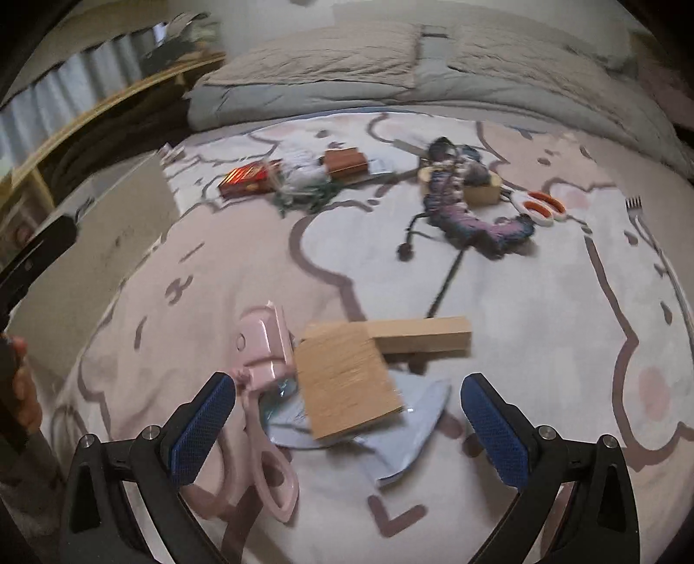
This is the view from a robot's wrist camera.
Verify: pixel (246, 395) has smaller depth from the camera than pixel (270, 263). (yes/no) Yes.
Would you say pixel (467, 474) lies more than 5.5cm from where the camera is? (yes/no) Yes.
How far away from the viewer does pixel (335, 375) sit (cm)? 12.4
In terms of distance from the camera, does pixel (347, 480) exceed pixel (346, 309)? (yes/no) No.
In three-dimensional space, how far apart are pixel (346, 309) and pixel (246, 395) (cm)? 8.2
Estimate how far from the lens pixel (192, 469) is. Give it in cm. 6.2
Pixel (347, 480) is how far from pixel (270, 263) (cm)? 17.0
